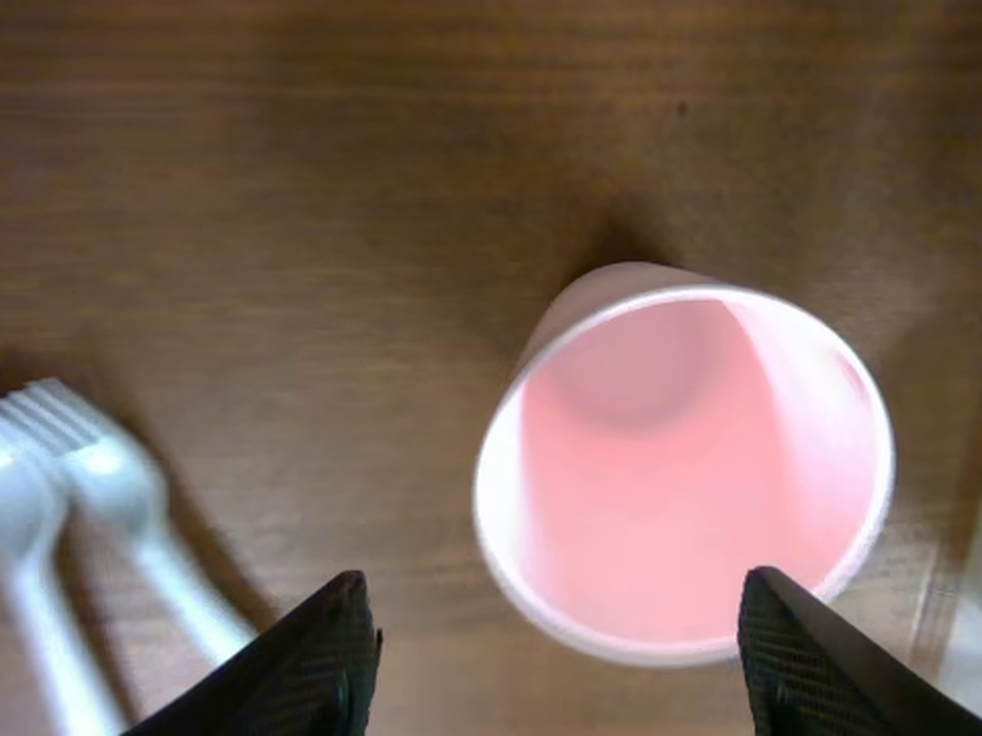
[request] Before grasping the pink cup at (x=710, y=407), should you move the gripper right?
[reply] Yes
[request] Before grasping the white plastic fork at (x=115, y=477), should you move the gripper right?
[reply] No
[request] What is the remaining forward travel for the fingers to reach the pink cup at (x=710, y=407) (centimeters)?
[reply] Approx. 9.8 cm
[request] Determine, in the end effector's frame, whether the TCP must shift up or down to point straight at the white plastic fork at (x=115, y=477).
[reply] Down
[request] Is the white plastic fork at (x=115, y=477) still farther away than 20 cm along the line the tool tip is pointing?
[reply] No
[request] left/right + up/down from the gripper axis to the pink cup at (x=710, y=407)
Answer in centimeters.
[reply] 4.3 cm to the right, 2.3 cm down
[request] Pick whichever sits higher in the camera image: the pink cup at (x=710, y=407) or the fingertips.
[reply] The pink cup at (x=710, y=407)
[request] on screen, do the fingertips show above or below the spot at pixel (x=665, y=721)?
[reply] Above
